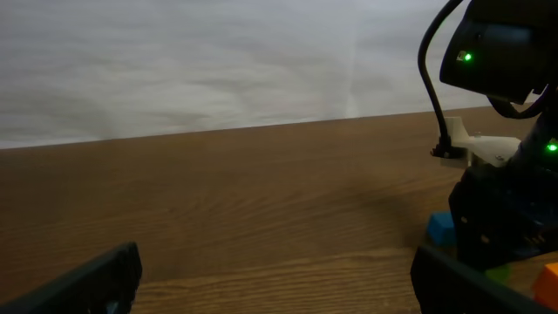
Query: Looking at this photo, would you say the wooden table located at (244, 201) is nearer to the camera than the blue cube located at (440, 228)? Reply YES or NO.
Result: NO
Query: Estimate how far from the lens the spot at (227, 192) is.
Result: Roughly 16.8 inches.
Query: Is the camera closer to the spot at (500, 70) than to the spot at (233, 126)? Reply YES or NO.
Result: YES
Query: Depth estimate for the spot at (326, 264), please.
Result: Roughly 12.0 inches from the viewpoint.
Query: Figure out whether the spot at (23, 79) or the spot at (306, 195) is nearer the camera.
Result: The spot at (306, 195), by the look of it.
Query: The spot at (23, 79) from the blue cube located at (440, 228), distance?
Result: Somewhere around 28.5 inches.
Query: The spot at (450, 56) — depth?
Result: I'd estimate 7.7 inches.
